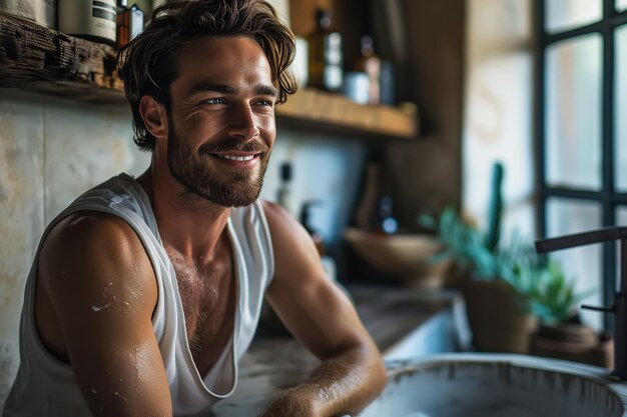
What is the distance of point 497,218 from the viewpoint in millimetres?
1897

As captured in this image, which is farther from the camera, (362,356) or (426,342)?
(426,342)

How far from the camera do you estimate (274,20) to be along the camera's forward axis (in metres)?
0.88

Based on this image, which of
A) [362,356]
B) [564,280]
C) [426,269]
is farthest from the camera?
[426,269]

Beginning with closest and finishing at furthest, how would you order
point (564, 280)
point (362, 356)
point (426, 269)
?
1. point (362, 356)
2. point (564, 280)
3. point (426, 269)

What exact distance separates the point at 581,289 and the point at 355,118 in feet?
3.27

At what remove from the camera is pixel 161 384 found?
2.38ft

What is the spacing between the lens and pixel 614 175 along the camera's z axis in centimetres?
184

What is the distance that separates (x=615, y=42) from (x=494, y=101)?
0.43m

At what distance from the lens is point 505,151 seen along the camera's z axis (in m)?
2.15

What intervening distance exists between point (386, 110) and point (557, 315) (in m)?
0.75

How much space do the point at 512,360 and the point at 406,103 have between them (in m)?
1.30

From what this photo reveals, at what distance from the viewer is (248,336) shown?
101cm

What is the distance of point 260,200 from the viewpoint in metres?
1.08

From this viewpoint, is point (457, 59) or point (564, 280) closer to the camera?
point (564, 280)

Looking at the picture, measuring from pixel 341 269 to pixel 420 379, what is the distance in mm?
1075

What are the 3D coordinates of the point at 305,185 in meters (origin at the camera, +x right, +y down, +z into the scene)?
(-0.02, -0.07, 1.90)

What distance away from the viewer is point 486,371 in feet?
3.58

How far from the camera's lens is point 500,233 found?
1894mm

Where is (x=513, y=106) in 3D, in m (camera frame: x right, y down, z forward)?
(0.69, -0.35, 2.16)

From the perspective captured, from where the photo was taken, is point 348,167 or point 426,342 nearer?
point 426,342

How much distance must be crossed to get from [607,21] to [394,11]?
2.27 feet

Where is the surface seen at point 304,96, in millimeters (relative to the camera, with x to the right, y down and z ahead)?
(-19, -253, 1414)
